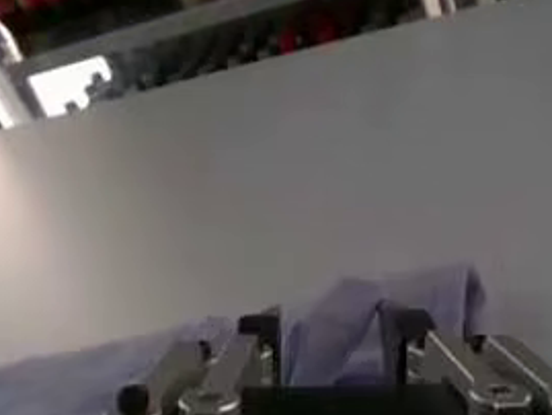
### which is nearer, point x=503, y=81 or point x=1, y=31
Reply in plain English.
Between point x=503, y=81 and point x=1, y=31, the one closer to the camera is point x=503, y=81.

### What's the distance to point x=241, y=128 from the camera position? Reply in plain English.
In camera coordinates, point x=241, y=128 has a depth of 0.575 meters.

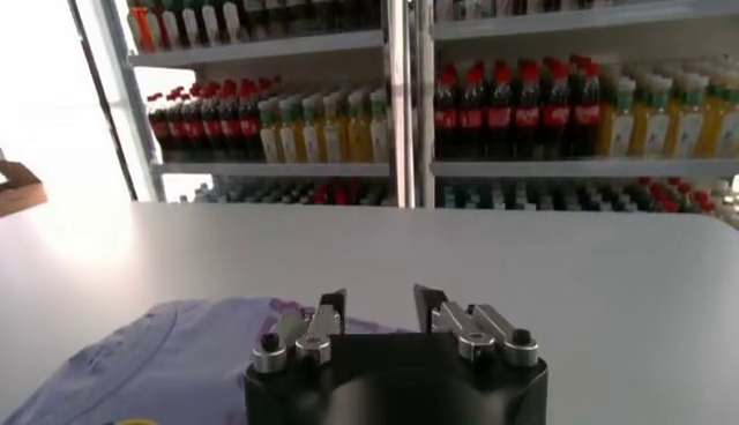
### which is nearer, point x=154, y=110 or the shirt at x=162, y=358
Reply in plain English.
Between point x=154, y=110 and the shirt at x=162, y=358, the one closer to the camera is the shirt at x=162, y=358.

### What's the distance to point x=637, y=223 from the camera position? Reply in plain English.
In camera coordinates, point x=637, y=223 has a depth of 0.506 meters.

